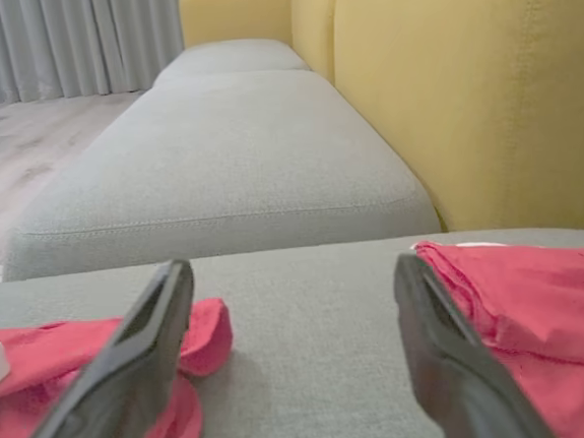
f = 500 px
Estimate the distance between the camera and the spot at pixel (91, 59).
3.387 metres.
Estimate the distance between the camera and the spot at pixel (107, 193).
0.630 metres.
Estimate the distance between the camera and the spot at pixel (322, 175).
0.645 metres.
